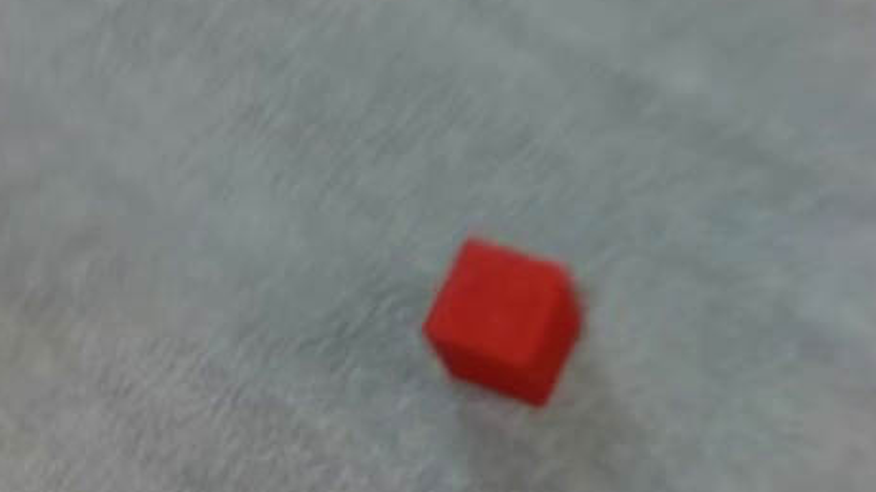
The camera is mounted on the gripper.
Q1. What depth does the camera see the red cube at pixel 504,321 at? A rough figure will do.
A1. Depth: 38cm.

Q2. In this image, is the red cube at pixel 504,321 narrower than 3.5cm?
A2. no

